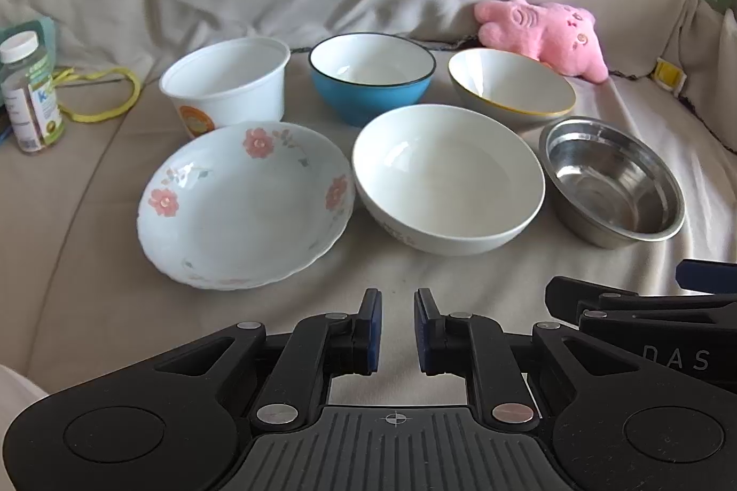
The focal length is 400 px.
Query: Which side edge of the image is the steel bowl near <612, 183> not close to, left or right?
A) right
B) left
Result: B) left
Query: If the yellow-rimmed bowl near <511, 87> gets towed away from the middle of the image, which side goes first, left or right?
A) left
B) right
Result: B) right
